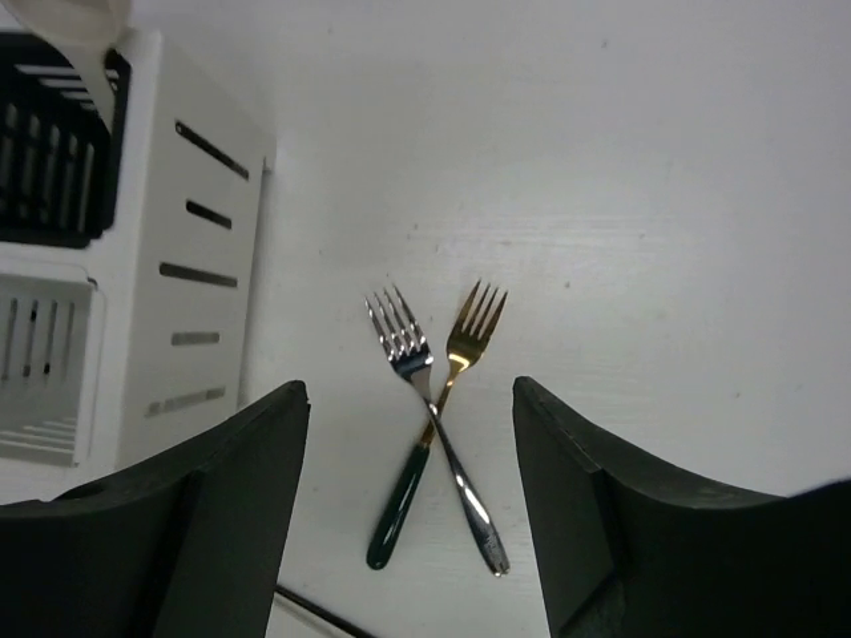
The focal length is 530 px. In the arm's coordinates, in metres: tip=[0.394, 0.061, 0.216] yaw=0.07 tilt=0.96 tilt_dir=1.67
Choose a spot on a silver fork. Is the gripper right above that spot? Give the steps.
Silver fork: at (403, 342)
Going straight down, the gripper lands at: (435, 379)
Gap right in the picture ≈ -0.019 m
Gap up in the picture ≈ 0.023 m
Picture right, in the arm's axes = (cos(yaw), sin(yaw)) = (cos(0.07), sin(0.07)) = (0.998, 0.070)
Picture up, in the arm's axes = (-sin(yaw), cos(yaw)) = (-0.070, 0.998)
Move = gap right × picture right + gap up × picture up = -0.019 × (0.998, 0.070) + 0.023 × (-0.070, 0.998) = (-0.021, 0.022) m
Target = tip + move = (0.394, 0.061) + (-0.021, 0.022) = (0.373, 0.083) m
Distance to move = √((-0.021)² + 0.022²) = 0.030 m
Lined up (within 0.02 m)? 0.030 ≥ 0.02, so no
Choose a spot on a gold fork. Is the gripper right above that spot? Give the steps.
Gold fork: at (474, 326)
Going straight down, the gripper lands at: (435, 379)
Gap right in the picture ≈ 0.024 m
Gap up in the picture ≈ 0.033 m
Picture right, in the arm's axes = (cos(yaw), sin(yaw)) = (cos(0.07), sin(0.07)) = (0.998, 0.070)
Picture up, in the arm's axes = (-sin(yaw), cos(yaw)) = (-0.070, 0.998)
Move = gap right × picture right + gap up × picture up = 0.024 × (0.998, 0.070) + 0.033 × (-0.070, 0.998) = (0.022, 0.035) m
Target = tip + move = (0.394, 0.061) + (0.022, 0.035) = (0.416, 0.096) m
Distance to move = √(0.022² + 0.035²) = 0.041 m
Lined up (within 0.02 m)? 0.041 ≥ 0.02, so no
